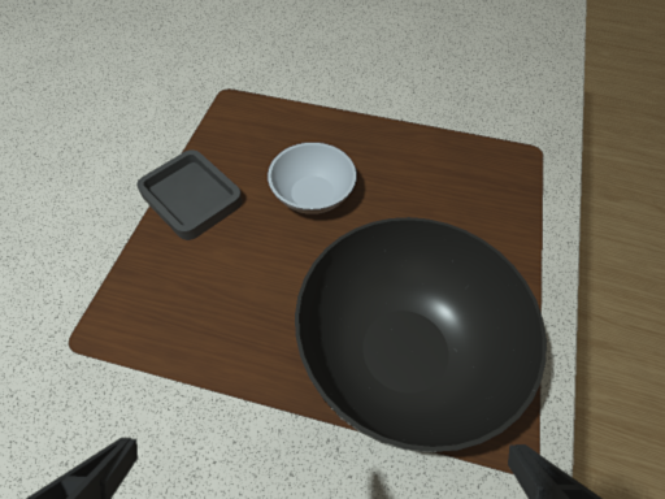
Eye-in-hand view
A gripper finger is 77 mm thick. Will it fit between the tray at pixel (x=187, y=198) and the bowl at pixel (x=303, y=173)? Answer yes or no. no
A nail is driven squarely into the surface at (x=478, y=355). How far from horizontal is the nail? 51 deg
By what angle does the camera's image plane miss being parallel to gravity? 57 deg
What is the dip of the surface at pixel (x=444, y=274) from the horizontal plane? 51 deg
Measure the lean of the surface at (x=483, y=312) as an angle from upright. 40 deg
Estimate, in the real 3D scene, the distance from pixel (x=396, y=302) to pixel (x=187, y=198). 250 mm
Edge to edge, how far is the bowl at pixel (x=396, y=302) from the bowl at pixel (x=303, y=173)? 66 mm
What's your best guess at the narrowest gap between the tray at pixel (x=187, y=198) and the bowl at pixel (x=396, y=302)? 143 mm
